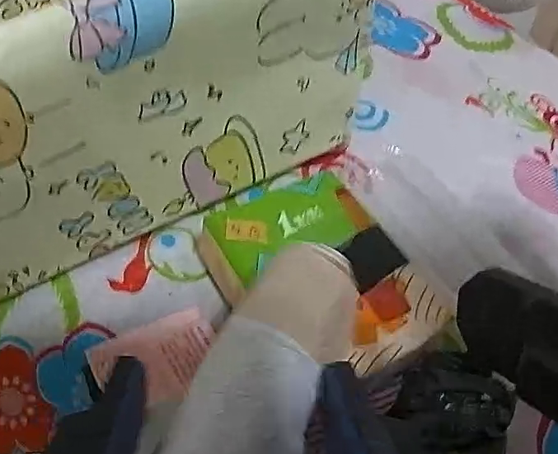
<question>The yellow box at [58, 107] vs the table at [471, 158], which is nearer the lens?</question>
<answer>the yellow box</answer>
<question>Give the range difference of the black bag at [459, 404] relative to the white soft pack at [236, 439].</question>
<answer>23 millimetres</answer>
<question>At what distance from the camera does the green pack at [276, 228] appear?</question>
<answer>162 millimetres</answer>
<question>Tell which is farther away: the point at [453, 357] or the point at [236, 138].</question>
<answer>the point at [236, 138]</answer>
